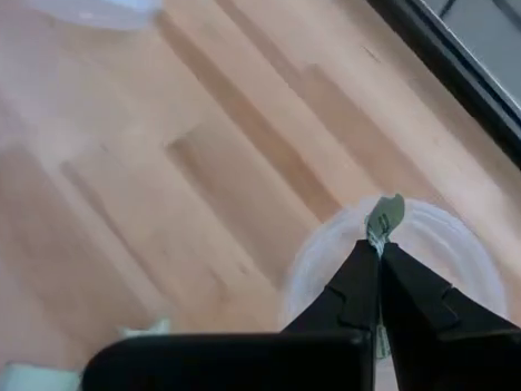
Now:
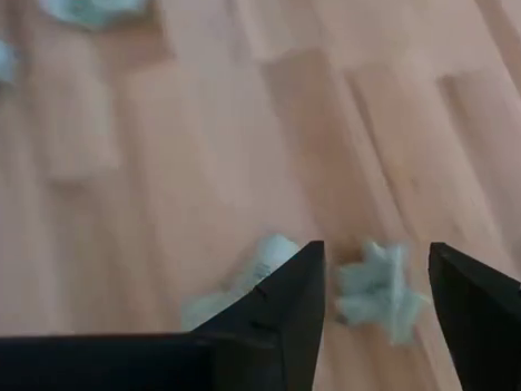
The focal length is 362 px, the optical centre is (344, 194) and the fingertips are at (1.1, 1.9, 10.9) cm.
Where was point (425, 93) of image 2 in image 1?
[156, 163]
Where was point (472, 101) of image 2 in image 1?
[206, 158]
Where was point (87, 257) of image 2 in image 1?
out of view
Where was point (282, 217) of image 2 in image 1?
[21, 341]
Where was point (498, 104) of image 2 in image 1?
[231, 153]
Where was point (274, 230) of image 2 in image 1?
[12, 359]
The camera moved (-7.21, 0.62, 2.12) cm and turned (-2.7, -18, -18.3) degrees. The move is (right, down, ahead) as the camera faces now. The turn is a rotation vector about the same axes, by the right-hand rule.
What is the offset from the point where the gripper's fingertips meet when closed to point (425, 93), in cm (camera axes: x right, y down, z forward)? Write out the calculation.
Same point in image 1: (156, 163)
Lens distortion: small
With the camera's turn undone = (156, 163) rotated by (2.7, 18, 18.3) degrees = (301, 114)
Shift in x = 301 - 425 = -124 px
Pixels from centre = 301 - 344 = -43 px
Depth = (focal length * move right - pixels from centre * move ahead) / shift = (362 * (-7.21) - (-43) * 2.12) / (-124) = (-2610.02 - (-91.16)) / (-124) = -2518.86 / (-124) = 20.3 cm
Right of the camera = (x - centre x) * depth / focal length = (425 - 344) * 20.3 / 362 = 4.5 cm
Down from the camera = (y - centre y) * depth / focal length = (93 - 194) * 20.3 / 362 = -5.7 cm
Offset = (right, down, depth) - fingertips = (4.5, -5.7, 20.3) - (1.1, 1.9, 10.9) = (3.4, -7.6, 9.4) cm
Is that point where the fingertips would close? no
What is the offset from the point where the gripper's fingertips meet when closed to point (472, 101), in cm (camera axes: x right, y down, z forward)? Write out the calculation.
Same point in image 1: (206, 158)
Lens distortion: small
With the camera's turn undone = (206, 158) rotated by (2.7, 18, 18.3) degrees = (343, 122)
Shift in x = 343 - 472 = -129 px
Pixels from centre = 343 - 344 = -1 px
Depth = (focal length * move right - pixels from centre * move ahead) / shift = (362 * (-7.21) - (-1) * 2.12) / (-129) = (-2610.02 - (-2.12)) / (-129) = -2607.9 / (-129) = 20.2 cm
Right of the camera = (x - centre x) * depth / focal length = (472 - 344) * 20.2 / 362 = 7.1 cm
Down from the camera = (y - centre y) * depth / focal length = (101 - 194) * 20.2 / 362 = -5.2 cm
Offset = (right, down, depth) - fingertips = (7.1, -5.2, 20.2) - (1.1, 1.9, 10.9) = (6.0, -7.1, 9.3) cm
Is that point where the fingertips would close? no
